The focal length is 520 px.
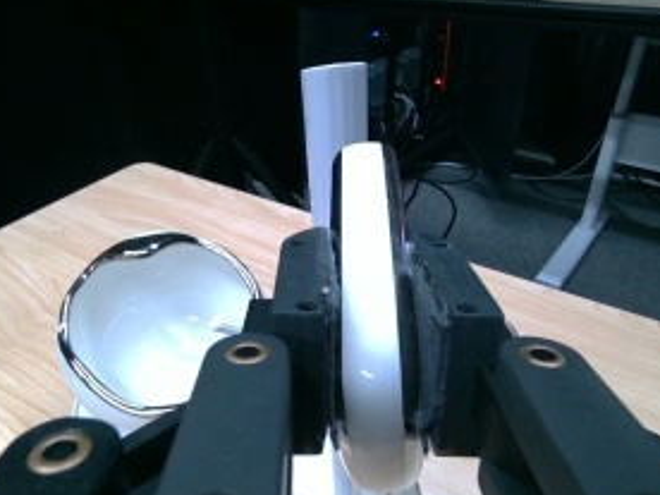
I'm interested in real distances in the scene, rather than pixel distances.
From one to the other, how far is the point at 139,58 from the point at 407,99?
38.40 inches

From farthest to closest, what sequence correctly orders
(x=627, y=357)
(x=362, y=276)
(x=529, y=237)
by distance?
(x=529, y=237), (x=627, y=357), (x=362, y=276)

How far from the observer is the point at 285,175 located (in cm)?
180.7

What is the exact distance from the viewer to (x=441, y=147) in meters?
2.06

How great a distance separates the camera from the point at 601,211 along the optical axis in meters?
1.65

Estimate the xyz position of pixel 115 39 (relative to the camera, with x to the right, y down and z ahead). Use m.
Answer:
(-0.535, -0.520, 1.293)

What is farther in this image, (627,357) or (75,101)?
(75,101)

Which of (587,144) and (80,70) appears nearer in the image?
(80,70)

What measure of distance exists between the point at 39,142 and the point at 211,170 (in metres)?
0.53

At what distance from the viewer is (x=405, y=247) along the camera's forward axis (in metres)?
0.10

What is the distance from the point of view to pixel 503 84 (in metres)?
1.57

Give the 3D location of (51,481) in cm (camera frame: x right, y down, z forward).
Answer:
(-2.8, 2.4, 5.2)

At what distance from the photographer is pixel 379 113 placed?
186.6cm

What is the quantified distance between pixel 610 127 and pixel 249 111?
1.06 m

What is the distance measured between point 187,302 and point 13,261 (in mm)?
298

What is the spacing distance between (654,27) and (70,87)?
1.21 m

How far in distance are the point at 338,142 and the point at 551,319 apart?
0.34 m

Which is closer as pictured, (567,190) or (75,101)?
(75,101)

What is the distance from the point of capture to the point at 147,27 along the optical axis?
1357 mm

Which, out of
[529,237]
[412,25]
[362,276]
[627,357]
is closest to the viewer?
[362,276]

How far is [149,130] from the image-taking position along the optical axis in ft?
4.77

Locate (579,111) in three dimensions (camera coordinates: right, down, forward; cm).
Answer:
(89.6, -48.9, 187.9)

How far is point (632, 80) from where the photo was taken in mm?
1361
